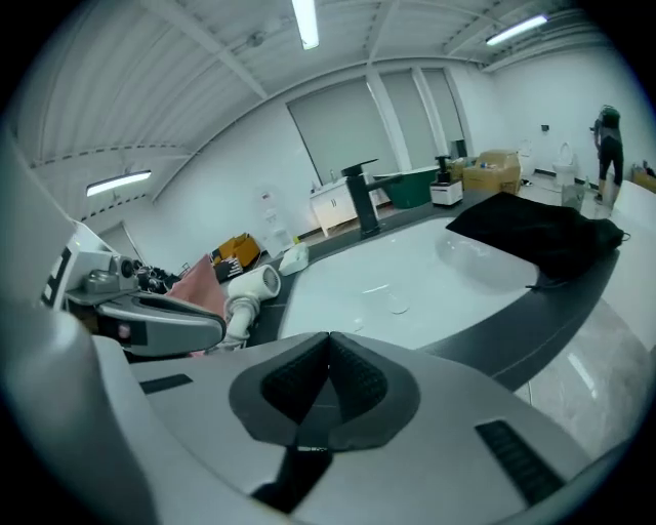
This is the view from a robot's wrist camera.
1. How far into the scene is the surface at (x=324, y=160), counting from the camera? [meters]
2.675
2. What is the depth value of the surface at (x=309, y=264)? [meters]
0.412
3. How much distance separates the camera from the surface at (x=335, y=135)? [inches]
97.1
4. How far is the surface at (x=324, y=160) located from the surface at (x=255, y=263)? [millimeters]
2460
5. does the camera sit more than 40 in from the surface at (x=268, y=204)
yep
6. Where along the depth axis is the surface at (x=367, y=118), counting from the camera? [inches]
90.3
